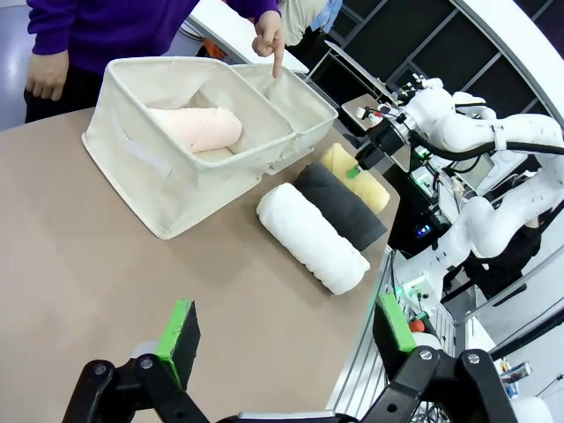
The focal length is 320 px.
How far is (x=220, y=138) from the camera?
0.562m

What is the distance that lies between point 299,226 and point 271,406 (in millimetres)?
273

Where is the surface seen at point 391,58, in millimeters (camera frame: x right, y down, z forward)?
(1582, -2260, 4019)

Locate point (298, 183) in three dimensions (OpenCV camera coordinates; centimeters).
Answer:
(3.6, -6.9, 66.9)

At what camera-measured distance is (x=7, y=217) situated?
10.84 inches

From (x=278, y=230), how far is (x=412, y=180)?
165.7 cm

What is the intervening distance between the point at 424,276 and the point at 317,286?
1.879ft

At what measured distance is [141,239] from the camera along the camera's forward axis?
387 millimetres

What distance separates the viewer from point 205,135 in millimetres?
524

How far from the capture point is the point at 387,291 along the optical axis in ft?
3.099

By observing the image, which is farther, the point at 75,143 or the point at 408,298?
the point at 408,298

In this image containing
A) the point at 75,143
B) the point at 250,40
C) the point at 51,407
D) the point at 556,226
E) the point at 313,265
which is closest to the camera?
the point at 51,407

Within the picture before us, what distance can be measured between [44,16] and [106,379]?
0.548 meters

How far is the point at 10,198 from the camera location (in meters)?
0.289

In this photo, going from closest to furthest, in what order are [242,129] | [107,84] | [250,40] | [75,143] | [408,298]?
[107,84] → [75,143] → [242,129] → [408,298] → [250,40]

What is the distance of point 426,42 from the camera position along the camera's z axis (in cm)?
367.1

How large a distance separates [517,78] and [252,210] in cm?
448.6

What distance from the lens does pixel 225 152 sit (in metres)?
0.607

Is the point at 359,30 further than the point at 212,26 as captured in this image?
Yes

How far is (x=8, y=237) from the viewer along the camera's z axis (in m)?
0.265

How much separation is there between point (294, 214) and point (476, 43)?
14.692 ft

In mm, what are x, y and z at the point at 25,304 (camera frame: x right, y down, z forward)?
(-260, 90, 244)

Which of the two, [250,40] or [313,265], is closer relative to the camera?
[313,265]
